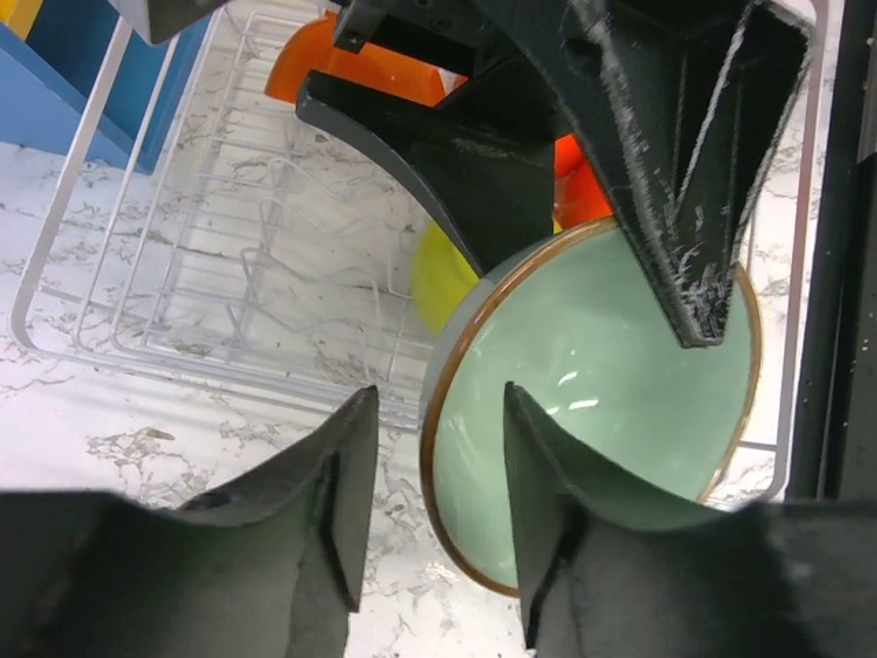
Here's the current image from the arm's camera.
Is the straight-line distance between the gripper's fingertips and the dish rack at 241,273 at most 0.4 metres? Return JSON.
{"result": true}
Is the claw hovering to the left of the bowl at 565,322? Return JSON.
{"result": true}
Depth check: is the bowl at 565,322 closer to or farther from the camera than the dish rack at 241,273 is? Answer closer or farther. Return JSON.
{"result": "closer"}
